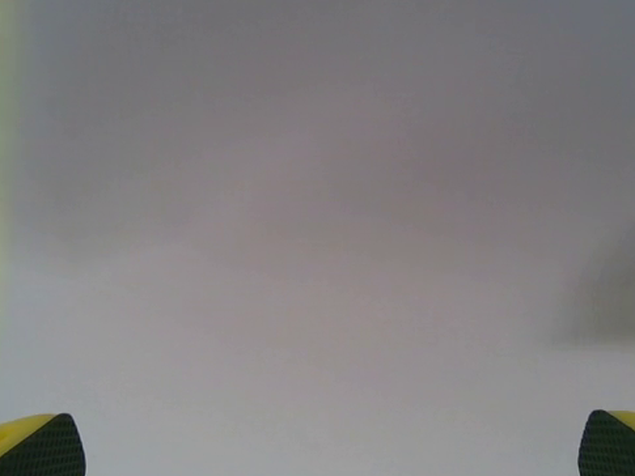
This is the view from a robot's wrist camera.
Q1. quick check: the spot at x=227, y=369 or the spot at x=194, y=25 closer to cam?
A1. spot at x=194, y=25

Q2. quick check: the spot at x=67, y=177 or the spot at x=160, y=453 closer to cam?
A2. spot at x=67, y=177

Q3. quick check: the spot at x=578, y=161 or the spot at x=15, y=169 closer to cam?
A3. spot at x=578, y=161

